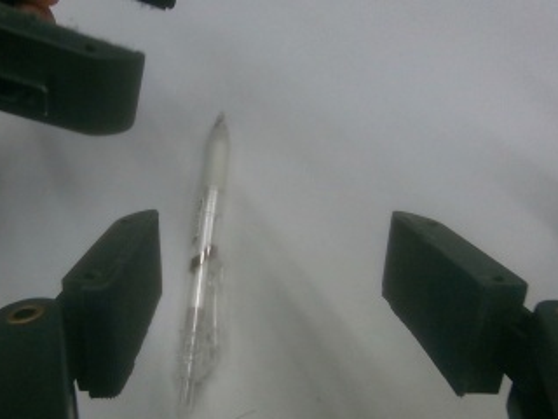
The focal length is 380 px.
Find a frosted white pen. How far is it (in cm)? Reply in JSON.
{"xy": [199, 350], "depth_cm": 14.7}
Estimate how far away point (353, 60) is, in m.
0.234
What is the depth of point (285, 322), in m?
0.156
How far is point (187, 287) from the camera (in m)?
0.168
